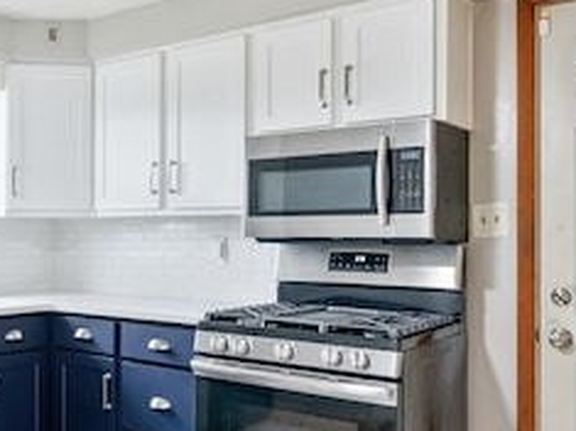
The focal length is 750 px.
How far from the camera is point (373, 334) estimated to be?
2549 mm

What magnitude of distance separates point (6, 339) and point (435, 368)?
6.00 feet

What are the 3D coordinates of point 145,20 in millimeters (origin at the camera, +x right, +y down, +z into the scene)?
(-730, -984, 3726)

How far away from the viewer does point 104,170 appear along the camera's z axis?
380 cm

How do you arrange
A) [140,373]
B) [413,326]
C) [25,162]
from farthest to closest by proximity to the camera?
[25,162] → [140,373] → [413,326]

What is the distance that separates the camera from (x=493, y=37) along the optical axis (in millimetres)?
3124

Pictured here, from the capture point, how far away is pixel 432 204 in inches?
111

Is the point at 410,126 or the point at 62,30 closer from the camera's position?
the point at 410,126

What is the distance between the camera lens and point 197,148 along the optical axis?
350 centimetres

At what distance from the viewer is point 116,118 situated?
3769 mm

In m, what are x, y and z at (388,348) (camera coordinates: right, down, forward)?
(0.30, 0.43, 2.52)

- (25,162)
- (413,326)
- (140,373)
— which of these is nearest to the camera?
(413,326)

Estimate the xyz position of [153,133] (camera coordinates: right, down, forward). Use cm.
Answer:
(-68, -41, 364)

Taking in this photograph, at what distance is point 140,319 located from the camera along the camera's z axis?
3159 millimetres

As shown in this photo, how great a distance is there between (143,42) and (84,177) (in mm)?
764

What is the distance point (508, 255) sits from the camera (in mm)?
3073

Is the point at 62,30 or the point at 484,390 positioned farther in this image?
the point at 62,30

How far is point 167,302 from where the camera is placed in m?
3.73

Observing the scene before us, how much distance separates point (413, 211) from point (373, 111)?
44 cm

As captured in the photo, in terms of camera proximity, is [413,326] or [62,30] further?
[62,30]

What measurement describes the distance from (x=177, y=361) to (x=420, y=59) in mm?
1522

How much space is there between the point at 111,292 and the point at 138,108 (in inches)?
42.5

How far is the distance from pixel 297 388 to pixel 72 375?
50.2 inches
